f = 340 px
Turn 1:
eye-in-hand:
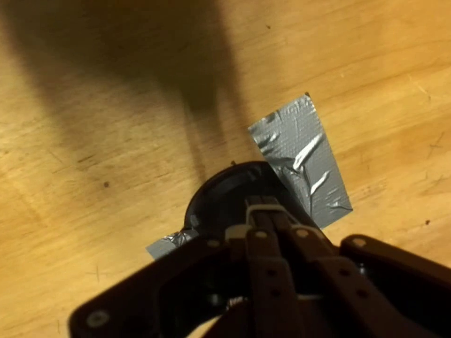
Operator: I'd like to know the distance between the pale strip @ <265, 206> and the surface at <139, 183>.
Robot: ~11.8 centimeters
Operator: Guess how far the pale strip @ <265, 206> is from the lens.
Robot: ~15.5 centimeters
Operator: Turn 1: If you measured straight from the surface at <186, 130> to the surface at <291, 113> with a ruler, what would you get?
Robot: ~7.5 centimeters
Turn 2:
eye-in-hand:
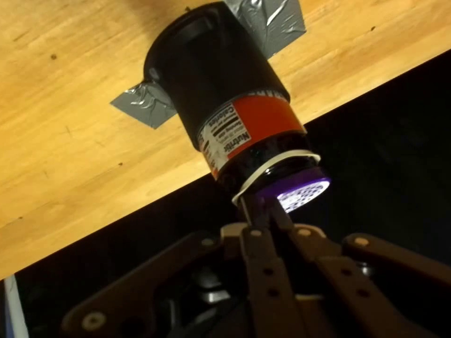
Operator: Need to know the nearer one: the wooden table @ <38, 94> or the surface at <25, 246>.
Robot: the wooden table @ <38, 94>
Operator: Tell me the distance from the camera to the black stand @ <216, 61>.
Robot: ~23.6 centimeters
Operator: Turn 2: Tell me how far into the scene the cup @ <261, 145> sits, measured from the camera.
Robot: ~22.0 centimeters
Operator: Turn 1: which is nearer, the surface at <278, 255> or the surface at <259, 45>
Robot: the surface at <278, 255>
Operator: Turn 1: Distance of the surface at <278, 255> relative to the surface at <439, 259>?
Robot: ~34.8 centimeters
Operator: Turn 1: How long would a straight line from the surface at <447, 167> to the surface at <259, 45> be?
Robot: ~21.2 centimeters
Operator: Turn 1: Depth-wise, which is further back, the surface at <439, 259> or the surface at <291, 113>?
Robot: the surface at <439, 259>
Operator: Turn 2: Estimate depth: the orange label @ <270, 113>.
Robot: ~23.0 centimeters
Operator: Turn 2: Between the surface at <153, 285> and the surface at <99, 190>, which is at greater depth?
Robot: the surface at <99, 190>
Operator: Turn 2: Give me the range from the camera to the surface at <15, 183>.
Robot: ~32.0 centimeters
